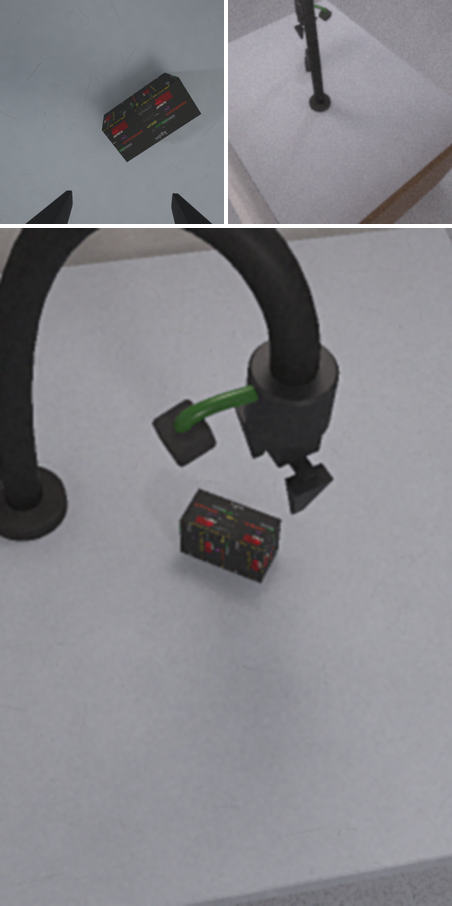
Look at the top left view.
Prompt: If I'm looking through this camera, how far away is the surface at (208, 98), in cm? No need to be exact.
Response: 26 centimetres

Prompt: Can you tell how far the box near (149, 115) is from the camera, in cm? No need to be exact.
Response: 21 centimetres

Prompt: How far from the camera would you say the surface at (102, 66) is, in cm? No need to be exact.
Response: 25 centimetres

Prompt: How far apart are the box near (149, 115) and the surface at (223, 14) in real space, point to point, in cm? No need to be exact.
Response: 15 centimetres

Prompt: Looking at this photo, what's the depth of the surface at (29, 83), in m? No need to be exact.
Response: 0.26 metres

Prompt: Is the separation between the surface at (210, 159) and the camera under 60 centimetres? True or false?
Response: true

